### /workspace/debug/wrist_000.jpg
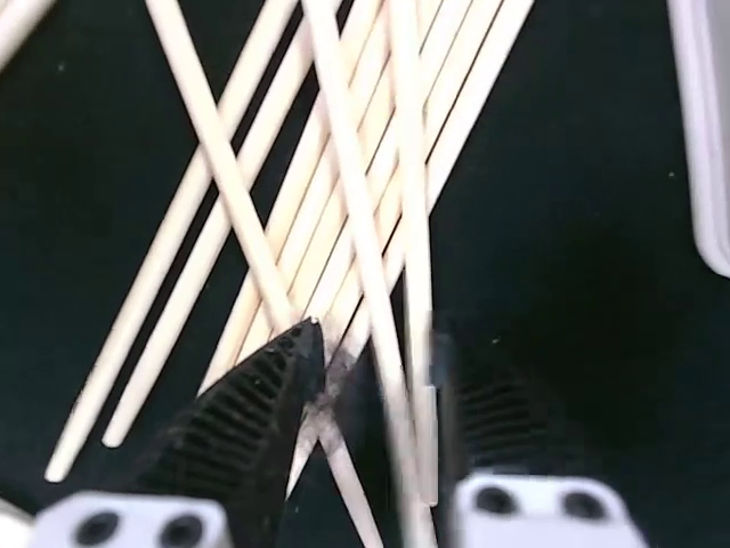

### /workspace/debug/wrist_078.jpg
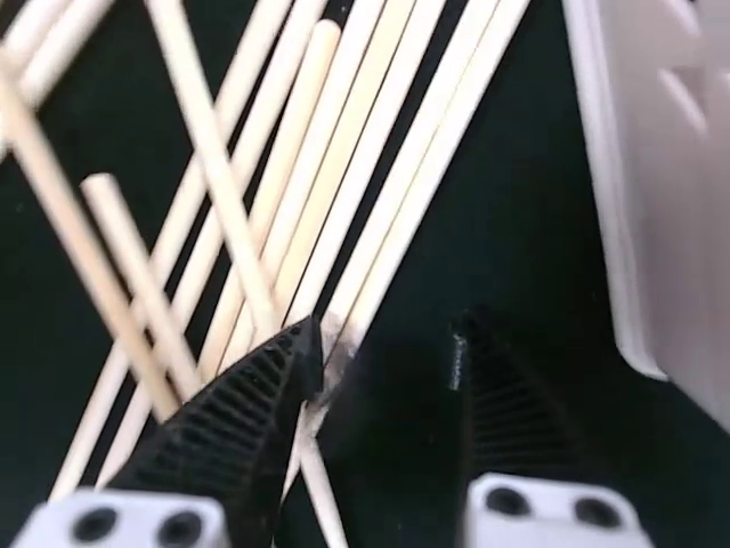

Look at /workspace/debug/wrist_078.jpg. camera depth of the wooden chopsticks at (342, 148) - 4.6 inches
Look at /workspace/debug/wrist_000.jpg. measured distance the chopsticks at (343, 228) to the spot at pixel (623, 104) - 2.8 inches
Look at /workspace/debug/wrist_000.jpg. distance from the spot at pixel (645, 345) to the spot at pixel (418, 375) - 2.4 inches
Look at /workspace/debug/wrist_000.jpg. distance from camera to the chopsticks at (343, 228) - 4.8 inches
